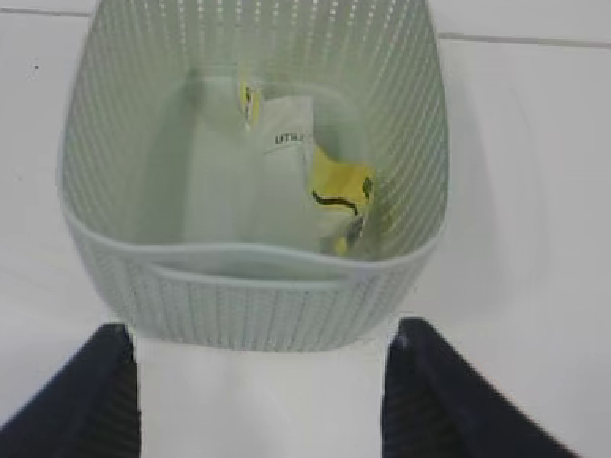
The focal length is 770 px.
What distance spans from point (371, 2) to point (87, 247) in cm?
21.7

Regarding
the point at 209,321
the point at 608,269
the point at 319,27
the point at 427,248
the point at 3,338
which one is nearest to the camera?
the point at 427,248

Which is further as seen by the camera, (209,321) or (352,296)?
(209,321)

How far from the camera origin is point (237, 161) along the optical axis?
41.0 cm

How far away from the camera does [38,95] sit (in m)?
0.431

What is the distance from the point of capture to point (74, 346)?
0.340 metres

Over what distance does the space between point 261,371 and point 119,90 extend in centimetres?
14.7

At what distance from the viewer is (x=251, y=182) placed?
0.402 metres

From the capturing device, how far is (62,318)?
347 mm

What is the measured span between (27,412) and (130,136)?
0.304 m

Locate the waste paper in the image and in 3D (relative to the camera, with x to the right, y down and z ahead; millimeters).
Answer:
[311, 168], at (3, -31, 391)

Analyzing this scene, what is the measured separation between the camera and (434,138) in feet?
1.093

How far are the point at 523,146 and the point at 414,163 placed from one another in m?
0.106

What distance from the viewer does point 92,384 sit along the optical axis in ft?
0.310

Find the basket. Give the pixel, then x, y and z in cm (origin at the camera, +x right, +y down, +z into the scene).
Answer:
(120,116), at (-8.8, -5.4, 36.4)

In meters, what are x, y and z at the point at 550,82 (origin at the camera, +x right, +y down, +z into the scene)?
(0.147, -0.089, 0.474)

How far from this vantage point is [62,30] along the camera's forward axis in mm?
465

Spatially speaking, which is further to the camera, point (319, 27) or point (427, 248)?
point (319, 27)

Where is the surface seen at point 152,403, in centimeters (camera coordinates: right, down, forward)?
(-6.4, 7.3, 32.7)
